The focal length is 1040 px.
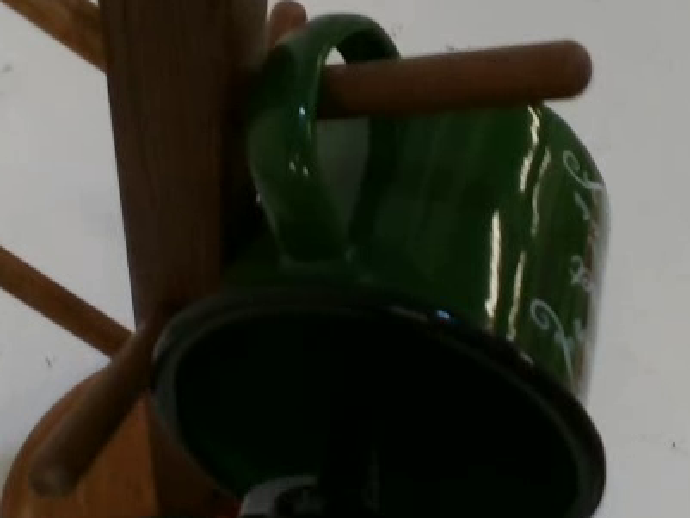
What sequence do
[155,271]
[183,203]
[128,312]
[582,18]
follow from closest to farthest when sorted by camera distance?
[183,203] < [155,271] < [128,312] < [582,18]

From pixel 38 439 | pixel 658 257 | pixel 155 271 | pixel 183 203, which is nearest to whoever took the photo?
pixel 183 203

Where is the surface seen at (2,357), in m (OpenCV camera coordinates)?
(-0.143, 0.041, 0.452)

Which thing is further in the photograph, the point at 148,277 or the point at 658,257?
the point at 658,257

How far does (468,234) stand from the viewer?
185 mm

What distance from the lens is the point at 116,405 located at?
20.6cm

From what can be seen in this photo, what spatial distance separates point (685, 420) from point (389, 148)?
12.36 inches

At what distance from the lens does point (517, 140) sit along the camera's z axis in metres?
0.204

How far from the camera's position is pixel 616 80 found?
1.862ft

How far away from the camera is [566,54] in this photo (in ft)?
0.525

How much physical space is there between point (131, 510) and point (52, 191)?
0.547ft

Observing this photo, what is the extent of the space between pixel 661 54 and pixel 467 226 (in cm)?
44.0

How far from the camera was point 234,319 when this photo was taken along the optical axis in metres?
0.188

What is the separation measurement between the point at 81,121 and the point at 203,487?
25.1 centimetres

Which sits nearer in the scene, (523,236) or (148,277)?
(523,236)

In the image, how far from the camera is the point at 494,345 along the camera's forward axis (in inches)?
6.80

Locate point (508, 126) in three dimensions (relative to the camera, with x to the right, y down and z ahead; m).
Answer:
(0.032, -0.026, 0.205)

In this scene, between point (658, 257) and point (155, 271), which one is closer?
point (155, 271)

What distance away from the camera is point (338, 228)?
0.180 metres

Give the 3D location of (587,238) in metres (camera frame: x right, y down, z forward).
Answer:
(0.050, -0.004, 0.210)

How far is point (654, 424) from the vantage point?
17.95 inches

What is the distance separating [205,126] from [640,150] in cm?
40.2

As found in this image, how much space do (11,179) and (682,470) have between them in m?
0.331
